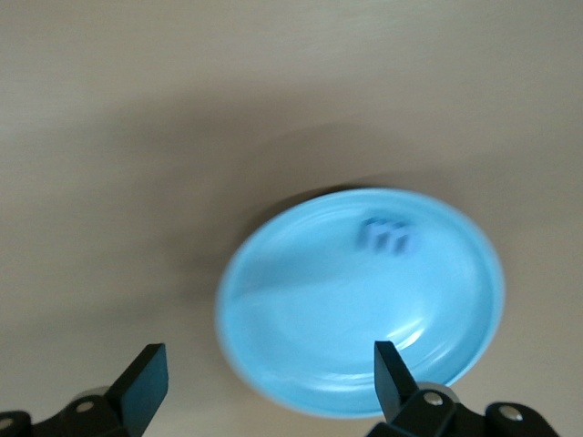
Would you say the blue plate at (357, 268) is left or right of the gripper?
right

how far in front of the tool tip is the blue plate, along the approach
93 millimeters

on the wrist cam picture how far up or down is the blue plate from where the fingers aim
up by 14 millimeters

